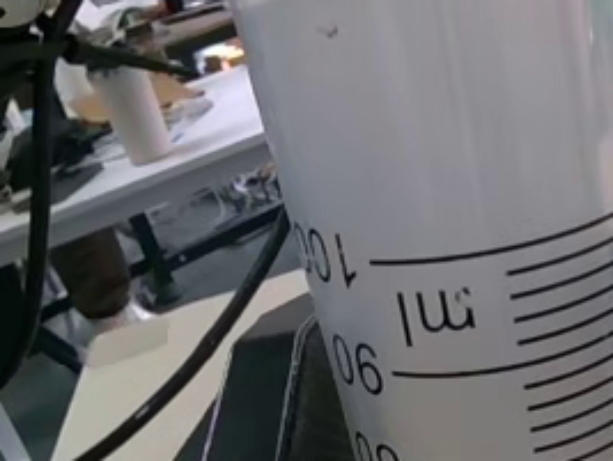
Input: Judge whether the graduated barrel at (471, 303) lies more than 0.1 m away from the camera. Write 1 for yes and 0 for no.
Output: 0
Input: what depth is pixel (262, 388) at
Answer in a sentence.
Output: The z-distance from the camera to pixel (262, 388) is 0.076 m.
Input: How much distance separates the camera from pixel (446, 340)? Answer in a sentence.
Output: The distance from the camera to pixel (446, 340) is 0.071 m.
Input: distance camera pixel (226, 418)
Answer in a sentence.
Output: The camera sees pixel (226, 418) at a depth of 0.073 m.
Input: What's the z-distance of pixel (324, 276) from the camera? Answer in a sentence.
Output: Looking through the camera, pixel (324, 276) is about 0.076 m away.
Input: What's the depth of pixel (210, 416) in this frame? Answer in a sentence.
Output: Relative to the camera, pixel (210, 416) sits at a depth of 0.074 m.
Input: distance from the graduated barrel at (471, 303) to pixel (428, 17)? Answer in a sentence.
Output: Measured in 3D, the distance from the graduated barrel at (471, 303) to pixel (428, 17) is 0.022 m.
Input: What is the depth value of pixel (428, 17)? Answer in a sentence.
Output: From the viewpoint of this photo, pixel (428, 17) is 0.067 m away.
